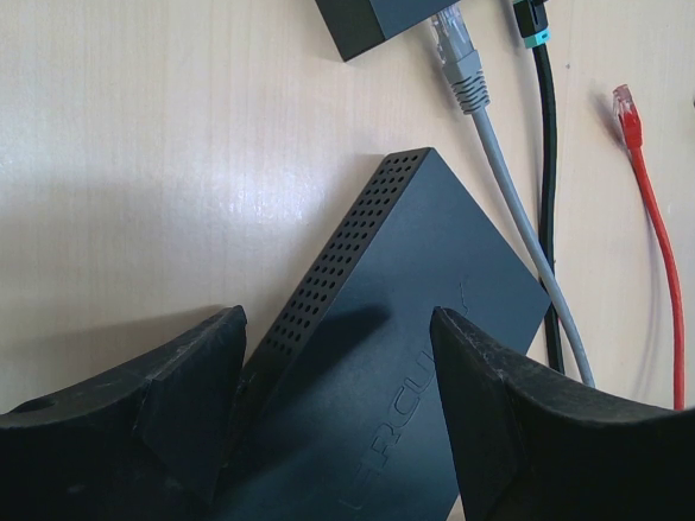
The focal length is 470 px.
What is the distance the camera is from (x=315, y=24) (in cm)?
16.2

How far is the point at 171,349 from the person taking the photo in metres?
0.105

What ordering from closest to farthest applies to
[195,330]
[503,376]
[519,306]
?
[503,376] → [195,330] → [519,306]

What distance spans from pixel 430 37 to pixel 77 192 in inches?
5.77

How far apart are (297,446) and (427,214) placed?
8.9 cm

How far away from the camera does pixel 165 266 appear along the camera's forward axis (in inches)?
5.50

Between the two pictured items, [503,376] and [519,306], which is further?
[519,306]

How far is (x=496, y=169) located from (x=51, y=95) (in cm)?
17.2

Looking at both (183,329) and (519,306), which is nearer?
(183,329)

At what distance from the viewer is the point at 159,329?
14.0cm

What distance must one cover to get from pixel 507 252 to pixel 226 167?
116 mm

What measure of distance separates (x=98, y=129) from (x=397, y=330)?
11.0 centimetres

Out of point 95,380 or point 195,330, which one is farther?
point 195,330

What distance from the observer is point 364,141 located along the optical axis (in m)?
0.177

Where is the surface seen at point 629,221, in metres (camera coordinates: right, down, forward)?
(0.181, -0.025, 0.294)

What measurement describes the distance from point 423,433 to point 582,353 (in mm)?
143

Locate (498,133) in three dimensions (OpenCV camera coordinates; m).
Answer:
(0.072, -0.061, 0.220)

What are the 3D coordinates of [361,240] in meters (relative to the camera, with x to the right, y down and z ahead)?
(0.005, -0.007, 0.156)

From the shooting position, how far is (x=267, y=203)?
0.157 m

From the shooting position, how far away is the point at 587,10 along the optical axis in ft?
0.831

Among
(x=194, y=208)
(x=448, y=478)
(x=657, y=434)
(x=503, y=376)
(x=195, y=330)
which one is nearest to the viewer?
(x=657, y=434)

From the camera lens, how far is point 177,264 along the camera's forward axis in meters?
0.142

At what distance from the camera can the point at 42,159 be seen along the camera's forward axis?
0.397 ft
